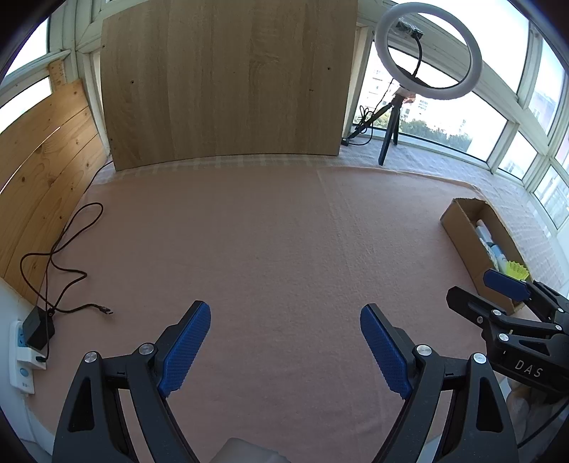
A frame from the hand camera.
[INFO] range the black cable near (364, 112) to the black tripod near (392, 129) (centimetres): 9.1
